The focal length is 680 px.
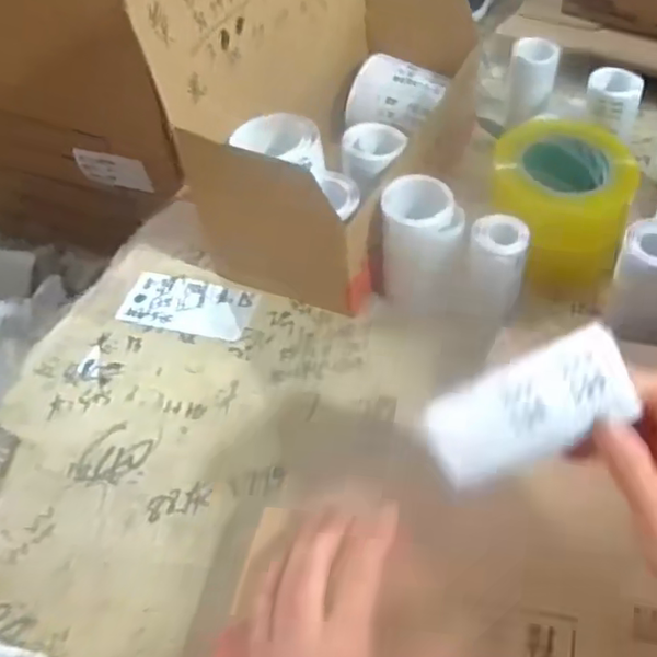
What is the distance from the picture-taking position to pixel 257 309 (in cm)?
58.8

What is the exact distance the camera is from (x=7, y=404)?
1.790 ft

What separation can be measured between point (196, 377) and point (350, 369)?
11.4cm

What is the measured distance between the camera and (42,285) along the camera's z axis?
38.38 inches

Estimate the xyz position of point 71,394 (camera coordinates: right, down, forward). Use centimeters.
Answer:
(-17.2, 4.3, 55.3)

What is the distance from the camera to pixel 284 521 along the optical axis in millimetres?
441

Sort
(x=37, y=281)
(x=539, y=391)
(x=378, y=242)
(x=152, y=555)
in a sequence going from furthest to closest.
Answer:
(x=37, y=281), (x=378, y=242), (x=152, y=555), (x=539, y=391)

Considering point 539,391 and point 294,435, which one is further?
point 294,435

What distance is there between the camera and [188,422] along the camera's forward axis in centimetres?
53.3

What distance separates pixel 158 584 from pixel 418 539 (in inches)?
6.88

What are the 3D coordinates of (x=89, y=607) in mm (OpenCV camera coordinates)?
(-131, 162, 466)

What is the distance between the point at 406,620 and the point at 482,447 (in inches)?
4.89

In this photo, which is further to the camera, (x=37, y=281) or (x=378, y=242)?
(x=37, y=281)

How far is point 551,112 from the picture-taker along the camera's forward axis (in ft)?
2.367

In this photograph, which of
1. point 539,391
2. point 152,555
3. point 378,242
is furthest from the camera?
point 378,242

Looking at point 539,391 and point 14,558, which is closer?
point 539,391

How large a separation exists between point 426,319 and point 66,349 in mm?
272

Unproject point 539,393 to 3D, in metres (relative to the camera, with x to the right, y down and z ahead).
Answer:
(0.099, 0.030, 0.302)

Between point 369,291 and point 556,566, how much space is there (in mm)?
261

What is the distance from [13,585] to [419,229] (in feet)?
1.089

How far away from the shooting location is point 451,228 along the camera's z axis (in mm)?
498

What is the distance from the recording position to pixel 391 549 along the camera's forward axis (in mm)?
386

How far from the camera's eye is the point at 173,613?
0.464 metres
